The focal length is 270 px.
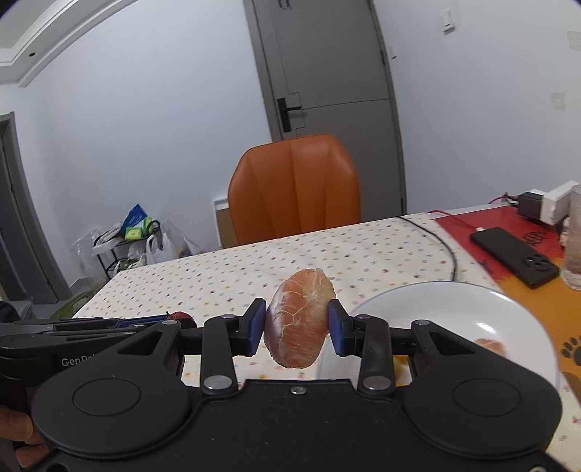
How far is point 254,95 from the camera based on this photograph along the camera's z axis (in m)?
1.593

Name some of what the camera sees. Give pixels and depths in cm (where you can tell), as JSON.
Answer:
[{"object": "orange mat", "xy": [573, 348]}, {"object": "bowl", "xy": [453, 294], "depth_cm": 24.0}]

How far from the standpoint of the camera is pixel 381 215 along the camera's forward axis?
6.400 feet

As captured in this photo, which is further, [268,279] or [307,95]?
[307,95]

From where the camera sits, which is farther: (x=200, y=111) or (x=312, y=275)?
(x=200, y=111)

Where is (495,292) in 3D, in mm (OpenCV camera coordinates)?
(195, 52, 213)

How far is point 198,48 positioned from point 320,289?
77.82 inches

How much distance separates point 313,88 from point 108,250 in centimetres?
199.7

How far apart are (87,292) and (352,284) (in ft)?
9.139

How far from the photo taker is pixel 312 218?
3.268ft

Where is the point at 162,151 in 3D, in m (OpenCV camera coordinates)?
(-0.988, -0.636, 1.711)

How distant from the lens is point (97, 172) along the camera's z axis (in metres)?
1.721

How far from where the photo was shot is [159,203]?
1.863m

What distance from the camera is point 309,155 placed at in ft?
3.091

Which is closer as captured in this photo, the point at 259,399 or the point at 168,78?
the point at 259,399

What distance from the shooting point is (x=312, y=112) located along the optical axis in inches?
64.63

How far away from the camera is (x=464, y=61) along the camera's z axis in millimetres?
740

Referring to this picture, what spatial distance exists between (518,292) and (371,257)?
22.7 cm
